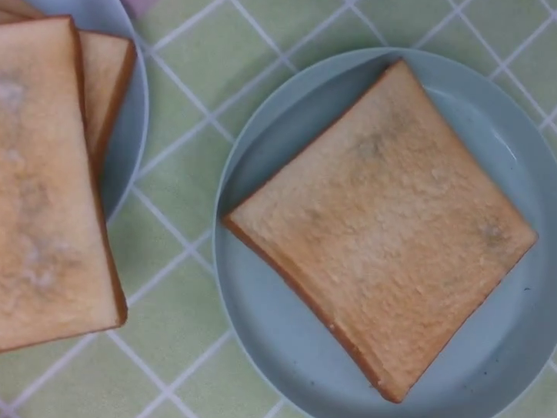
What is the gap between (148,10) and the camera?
0.333 meters

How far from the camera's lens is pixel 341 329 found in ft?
1.020

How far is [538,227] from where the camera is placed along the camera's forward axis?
1.165 feet

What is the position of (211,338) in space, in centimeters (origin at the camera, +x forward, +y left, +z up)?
(31.8, 2.9, -5.8)

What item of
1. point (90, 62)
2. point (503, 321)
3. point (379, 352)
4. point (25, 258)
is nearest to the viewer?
point (25, 258)

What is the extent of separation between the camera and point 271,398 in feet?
1.047

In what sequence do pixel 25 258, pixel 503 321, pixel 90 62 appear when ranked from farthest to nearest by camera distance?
pixel 503 321 > pixel 90 62 > pixel 25 258

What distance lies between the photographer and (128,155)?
0.999 ft

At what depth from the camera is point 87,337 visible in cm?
30.7

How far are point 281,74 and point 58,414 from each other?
18.1 centimetres

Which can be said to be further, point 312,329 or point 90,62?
point 312,329

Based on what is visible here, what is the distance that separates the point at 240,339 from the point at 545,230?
0.561ft

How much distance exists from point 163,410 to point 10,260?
98mm

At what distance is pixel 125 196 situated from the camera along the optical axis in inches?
11.76

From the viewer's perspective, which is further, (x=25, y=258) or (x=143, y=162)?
(x=143, y=162)

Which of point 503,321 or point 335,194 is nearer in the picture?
point 335,194

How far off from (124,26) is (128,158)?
0.189ft

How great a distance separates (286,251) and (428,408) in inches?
4.14

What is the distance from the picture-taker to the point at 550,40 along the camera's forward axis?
0.381 meters

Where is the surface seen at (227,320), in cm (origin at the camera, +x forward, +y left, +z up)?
(32.0, 2.3, -5.0)

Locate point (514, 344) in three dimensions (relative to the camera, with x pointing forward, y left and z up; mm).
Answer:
(345, -120, -69)

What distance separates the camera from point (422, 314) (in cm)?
32.1

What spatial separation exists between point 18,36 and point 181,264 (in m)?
0.115
